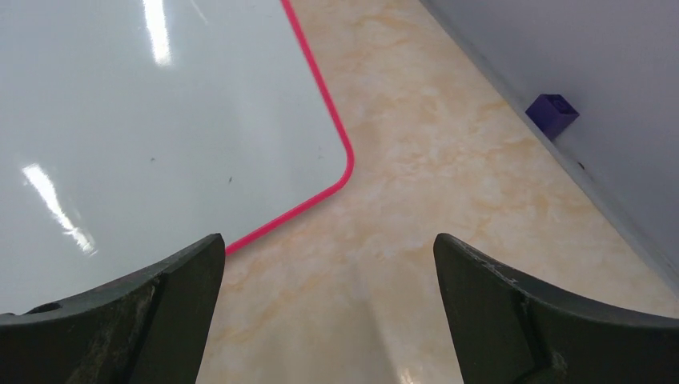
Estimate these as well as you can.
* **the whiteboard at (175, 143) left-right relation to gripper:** Left.
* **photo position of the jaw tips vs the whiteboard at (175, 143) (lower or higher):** Lower.
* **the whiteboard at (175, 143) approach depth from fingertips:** 0.080 meters.
